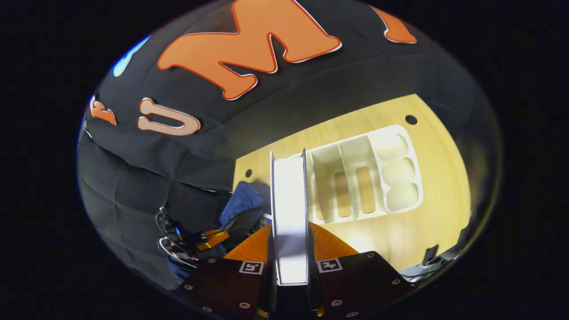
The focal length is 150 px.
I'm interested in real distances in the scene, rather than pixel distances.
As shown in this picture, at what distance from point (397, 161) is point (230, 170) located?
0.89 metres

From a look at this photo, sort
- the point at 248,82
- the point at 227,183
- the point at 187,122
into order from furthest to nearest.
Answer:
the point at 227,183 → the point at 187,122 → the point at 248,82

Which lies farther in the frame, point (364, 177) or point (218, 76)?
point (364, 177)

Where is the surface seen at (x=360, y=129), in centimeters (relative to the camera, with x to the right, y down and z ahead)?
(30.2, -15.5, 51.0)

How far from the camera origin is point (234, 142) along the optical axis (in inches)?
26.43

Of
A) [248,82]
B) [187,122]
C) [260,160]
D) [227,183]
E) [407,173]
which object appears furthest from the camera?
[227,183]

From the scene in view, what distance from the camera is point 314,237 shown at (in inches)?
4.28

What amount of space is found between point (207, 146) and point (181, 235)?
0.49 meters

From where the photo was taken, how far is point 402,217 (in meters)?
0.32

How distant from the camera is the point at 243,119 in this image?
0.50m

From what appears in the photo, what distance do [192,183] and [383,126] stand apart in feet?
3.78

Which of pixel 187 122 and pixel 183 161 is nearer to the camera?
pixel 187 122

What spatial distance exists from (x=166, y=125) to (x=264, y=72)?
17.64 inches

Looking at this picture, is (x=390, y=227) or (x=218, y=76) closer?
(x=218, y=76)

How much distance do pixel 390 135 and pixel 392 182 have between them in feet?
0.42

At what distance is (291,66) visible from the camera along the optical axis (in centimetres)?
28.0

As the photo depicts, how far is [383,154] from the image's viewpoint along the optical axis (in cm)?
28.8

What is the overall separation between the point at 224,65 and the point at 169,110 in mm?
271

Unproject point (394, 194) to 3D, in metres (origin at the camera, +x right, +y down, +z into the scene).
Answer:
(0.255, 0.082, 0.257)

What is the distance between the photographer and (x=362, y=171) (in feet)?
1.48

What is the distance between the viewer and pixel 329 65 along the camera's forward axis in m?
0.28

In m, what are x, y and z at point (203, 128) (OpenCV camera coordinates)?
(-0.332, -0.160, 0.500)

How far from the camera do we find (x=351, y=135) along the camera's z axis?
1.722 feet
